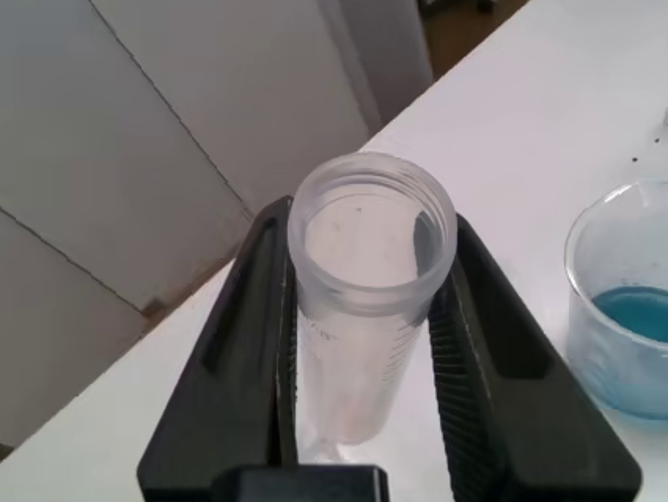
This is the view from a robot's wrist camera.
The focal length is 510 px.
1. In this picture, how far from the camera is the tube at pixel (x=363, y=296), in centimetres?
Approximately 9.4 centimetres.
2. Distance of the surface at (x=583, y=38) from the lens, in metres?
Approximately 0.424 metres.
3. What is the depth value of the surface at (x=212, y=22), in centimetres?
Approximately 89.4 centimetres.
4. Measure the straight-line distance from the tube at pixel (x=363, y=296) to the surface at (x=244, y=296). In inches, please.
Approximately 0.9 inches.
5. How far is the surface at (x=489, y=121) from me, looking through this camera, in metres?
Approximately 0.408 metres.
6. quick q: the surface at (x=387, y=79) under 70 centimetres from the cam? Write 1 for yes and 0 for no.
0
